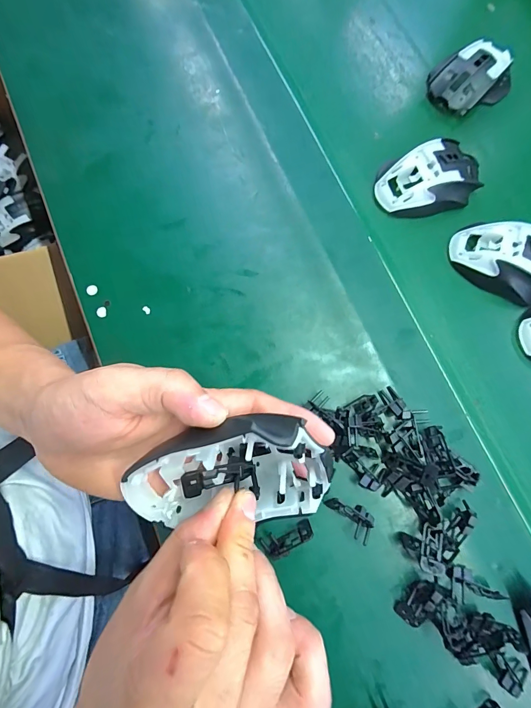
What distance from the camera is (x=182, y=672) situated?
0.404ft

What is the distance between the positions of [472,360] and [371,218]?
180mm

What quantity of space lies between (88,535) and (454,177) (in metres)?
0.51

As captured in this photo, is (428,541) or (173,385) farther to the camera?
(428,541)

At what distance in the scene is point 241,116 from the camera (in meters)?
0.39

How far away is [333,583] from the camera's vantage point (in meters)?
0.29

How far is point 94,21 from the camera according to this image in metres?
0.42

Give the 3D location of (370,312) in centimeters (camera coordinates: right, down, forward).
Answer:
(10.5, -4.2, 34.9)

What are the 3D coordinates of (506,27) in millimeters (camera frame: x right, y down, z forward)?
(371, -503, 538)

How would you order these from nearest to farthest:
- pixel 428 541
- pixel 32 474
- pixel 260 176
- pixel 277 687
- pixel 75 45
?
pixel 277 687
pixel 428 541
pixel 32 474
pixel 260 176
pixel 75 45

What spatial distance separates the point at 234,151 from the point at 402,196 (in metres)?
0.19

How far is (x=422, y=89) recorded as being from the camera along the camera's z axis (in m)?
0.42

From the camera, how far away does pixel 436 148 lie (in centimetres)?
35.8

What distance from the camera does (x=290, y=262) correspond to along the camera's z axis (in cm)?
36.1

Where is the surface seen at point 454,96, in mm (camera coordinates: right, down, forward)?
(212, -289, 391)

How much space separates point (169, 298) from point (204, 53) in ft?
1.01

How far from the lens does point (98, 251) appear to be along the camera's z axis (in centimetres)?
36.2

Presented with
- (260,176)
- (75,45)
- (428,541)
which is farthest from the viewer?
(75,45)

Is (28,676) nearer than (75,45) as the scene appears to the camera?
Yes

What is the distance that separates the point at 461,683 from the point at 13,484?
40.7 centimetres

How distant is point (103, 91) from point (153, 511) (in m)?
0.45

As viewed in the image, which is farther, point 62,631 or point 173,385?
point 62,631

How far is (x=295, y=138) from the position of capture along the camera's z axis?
0.38m
